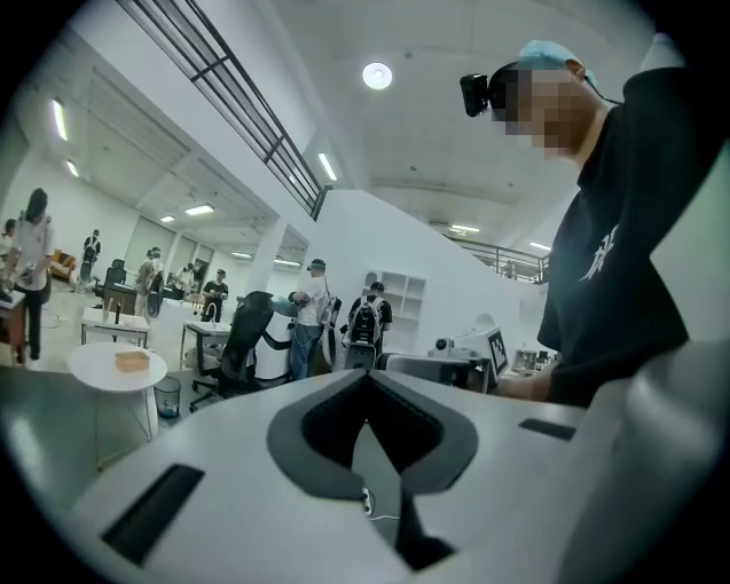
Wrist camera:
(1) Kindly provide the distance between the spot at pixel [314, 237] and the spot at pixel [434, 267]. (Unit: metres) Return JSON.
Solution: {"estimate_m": 2.4}
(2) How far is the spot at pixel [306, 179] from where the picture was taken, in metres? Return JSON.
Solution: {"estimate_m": 3.0}
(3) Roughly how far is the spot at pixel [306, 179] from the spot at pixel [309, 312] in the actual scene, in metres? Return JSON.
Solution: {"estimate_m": 2.7}
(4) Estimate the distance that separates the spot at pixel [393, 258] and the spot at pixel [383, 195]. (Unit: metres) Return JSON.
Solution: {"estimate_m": 4.3}
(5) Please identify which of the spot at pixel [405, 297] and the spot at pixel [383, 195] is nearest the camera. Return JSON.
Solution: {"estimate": "spot at pixel [405, 297]"}
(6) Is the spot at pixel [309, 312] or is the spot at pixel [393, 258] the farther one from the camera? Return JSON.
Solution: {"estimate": "spot at pixel [393, 258]"}
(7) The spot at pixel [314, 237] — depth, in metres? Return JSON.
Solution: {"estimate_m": 3.3}
